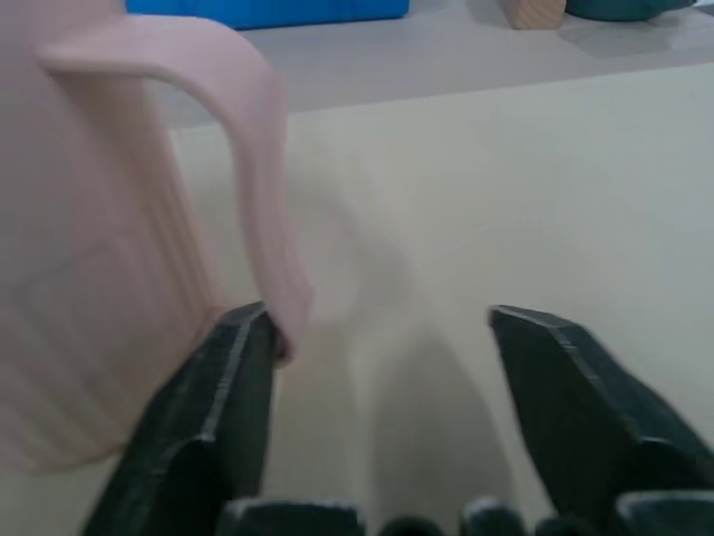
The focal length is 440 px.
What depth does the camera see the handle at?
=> About 6.6 cm.
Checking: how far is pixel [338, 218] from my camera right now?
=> About 16.3 cm.
